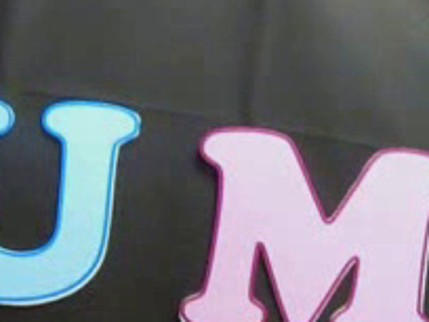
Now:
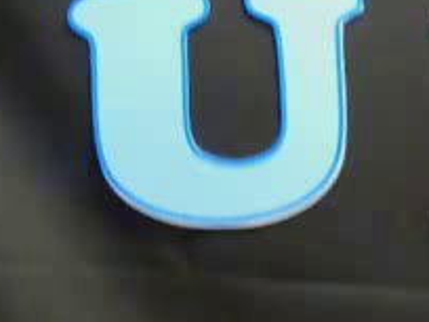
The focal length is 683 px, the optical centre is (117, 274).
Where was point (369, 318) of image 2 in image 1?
out of view
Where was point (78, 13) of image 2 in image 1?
out of view
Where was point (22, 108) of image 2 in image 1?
out of view
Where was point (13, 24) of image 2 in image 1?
out of view
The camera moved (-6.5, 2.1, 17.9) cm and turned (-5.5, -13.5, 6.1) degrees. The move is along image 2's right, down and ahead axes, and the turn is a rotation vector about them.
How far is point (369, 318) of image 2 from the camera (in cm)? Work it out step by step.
Match in image 1: out of view, so can't triangulate
Estimated depth ≈ 73.8 cm
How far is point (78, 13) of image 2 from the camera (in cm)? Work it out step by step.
Match in image 1: out of view, so can't triangulate
Estimated depth ≈ 76.1 cm
